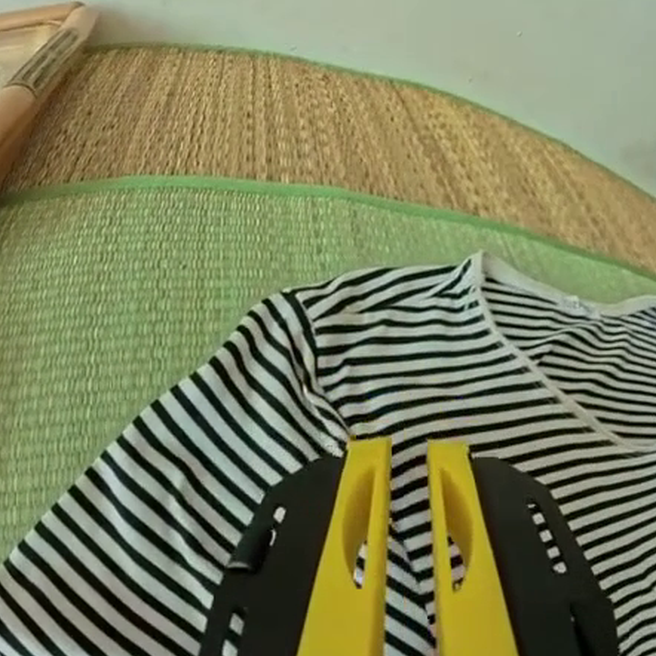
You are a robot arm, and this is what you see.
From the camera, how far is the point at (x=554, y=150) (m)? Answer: Estimated at 0.684 metres.
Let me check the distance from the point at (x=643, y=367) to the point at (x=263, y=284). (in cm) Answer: Estimated: 41.4 centimetres.
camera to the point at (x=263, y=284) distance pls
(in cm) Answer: It's roughly 31.0 centimetres from the lens.
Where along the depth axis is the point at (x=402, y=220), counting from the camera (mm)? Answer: 400 millimetres.
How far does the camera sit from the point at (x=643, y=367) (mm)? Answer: I'd say 391 millimetres.
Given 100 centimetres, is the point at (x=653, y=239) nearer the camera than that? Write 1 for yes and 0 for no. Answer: 1
